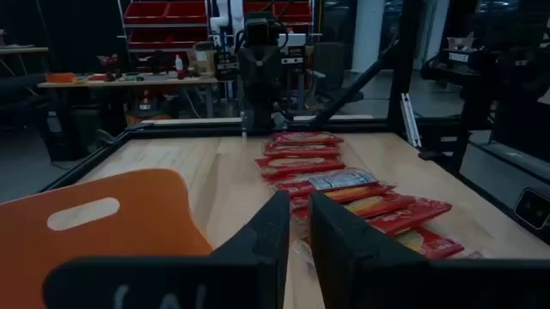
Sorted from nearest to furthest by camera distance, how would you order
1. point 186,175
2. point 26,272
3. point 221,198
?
point 26,272 < point 221,198 < point 186,175

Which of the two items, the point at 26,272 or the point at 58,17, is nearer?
the point at 26,272

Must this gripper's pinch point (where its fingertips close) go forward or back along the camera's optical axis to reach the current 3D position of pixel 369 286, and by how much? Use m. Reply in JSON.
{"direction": "back", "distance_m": 0.054}

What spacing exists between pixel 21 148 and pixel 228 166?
3.776 meters

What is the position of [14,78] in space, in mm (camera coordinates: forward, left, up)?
(2956, 2820, 847)

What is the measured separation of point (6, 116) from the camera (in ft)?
10.511

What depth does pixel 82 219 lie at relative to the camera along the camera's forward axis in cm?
41.3

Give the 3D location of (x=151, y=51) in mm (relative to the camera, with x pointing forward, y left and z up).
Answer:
(3516, 1596, 1344)

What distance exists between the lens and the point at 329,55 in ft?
11.150

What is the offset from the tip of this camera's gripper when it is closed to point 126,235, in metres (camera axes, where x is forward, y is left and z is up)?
(0.172, 0.163, -0.061)

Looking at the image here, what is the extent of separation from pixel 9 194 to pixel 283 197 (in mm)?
3049

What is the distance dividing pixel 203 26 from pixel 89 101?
164.1 centimetres

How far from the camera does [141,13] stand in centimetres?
370.8

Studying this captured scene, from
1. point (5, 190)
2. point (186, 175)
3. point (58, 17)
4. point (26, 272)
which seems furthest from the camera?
point (58, 17)

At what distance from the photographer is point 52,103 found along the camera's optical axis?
2649 mm

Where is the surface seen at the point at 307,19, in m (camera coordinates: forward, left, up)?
(3.937, -0.429, 1.966)

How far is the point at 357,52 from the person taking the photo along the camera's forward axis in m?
4.593

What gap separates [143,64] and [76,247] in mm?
3499

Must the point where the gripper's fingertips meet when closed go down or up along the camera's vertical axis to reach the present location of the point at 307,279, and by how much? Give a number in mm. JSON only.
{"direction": "down", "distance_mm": 117}

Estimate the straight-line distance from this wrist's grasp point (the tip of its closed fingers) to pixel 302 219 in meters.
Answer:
0.299

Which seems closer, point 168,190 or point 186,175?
point 168,190

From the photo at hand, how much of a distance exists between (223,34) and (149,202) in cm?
283.1

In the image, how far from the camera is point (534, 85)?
0.639m

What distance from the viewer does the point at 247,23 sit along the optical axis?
0.557 metres

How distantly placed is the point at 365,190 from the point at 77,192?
36.2 centimetres

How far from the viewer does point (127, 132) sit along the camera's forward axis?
74.7 centimetres
